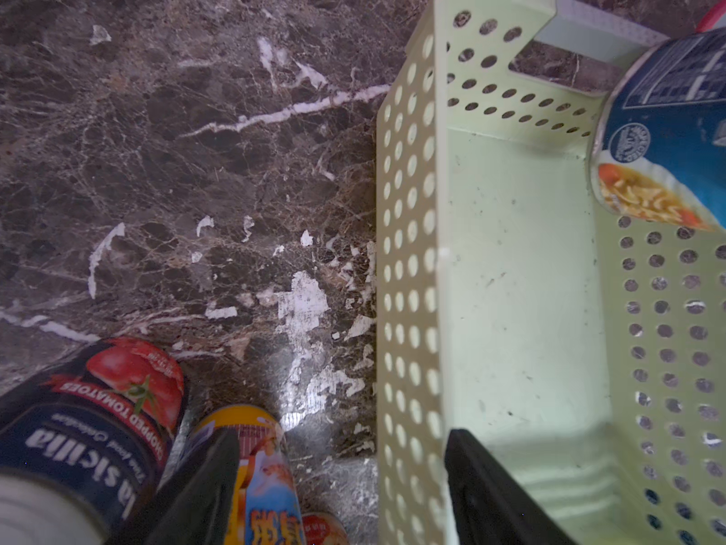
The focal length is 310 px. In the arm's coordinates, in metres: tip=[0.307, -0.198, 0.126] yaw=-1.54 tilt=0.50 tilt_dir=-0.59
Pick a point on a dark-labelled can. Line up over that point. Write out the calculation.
Dark-labelled can: pixel (689, 160)
Going straight down, the gripper lands at: (290, 341)
Offset right in the picture: about 0.152 m
Offset up in the picture: about 0.092 m
Picture right, in the arm's axes = (cos(yaw), sin(yaw)) = (cos(-1.54), sin(-1.54)) = (0.031, -1.000)
Picture up, in the arm's axes = (-sin(yaw), cos(yaw)) = (1.000, 0.031)
Move = offset right * picture right + offset up * picture up = 0.152 * (0.031, -1.000) + 0.092 * (1.000, 0.031) = (0.097, -0.149) m
New position = tip + move = (0.307, -0.198) + (0.097, -0.149) = (0.404, -0.347) m
Length of the move = sqrt(0.097^2 + (-0.149)^2) = 0.178 m
Lined up already (within 0.02 m)? 0.178 >= 0.02, so no
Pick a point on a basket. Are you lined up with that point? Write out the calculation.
Basket: pixel (580, 334)
Going straight down, the gripper lands at: (290, 341)
Offset right in the picture: about 0.216 m
Offset up in the picture: about -0.003 m
Picture right, in the arm's axes = (cos(yaw), sin(yaw)) = (cos(-1.54), sin(-1.54)) = (0.031, -1.000)
Picture up, in the arm's axes = (-sin(yaw), cos(yaw)) = (1.000, 0.031)
Move = offset right * picture right + offset up * picture up = 0.216 * (0.031, -1.000) + (-0.003) * (1.000, 0.031) = (0.004, -0.216) m
New position = tip + move = (0.307, -0.198) + (0.004, -0.216) = (0.311, -0.414) m
Length of the move = sqrt(0.004^2 + (-0.216)^2) = 0.216 m
Lined up (within 0.02 m)? 0.216 >= 0.02, so no
